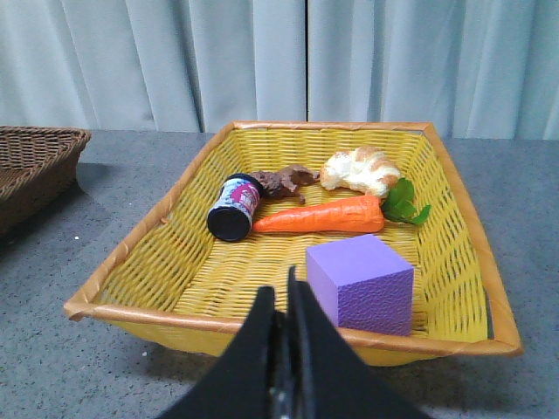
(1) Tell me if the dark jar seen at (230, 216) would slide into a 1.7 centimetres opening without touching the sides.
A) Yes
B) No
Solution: B)
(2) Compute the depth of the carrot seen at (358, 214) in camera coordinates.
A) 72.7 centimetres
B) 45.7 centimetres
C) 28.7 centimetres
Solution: B)
